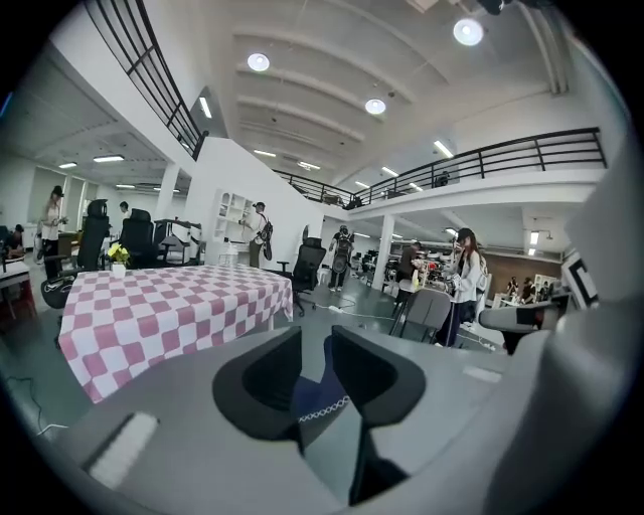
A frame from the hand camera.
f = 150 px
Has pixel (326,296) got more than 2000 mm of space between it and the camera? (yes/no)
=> yes
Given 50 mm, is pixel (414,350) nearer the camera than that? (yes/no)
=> no
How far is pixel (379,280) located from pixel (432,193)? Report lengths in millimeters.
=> It comes to 2717 mm.
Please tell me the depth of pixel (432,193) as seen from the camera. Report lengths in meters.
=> 2.737 m.
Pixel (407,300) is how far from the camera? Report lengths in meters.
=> Estimated at 1.493 m.
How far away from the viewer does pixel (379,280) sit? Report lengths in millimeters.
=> About 4305 mm.
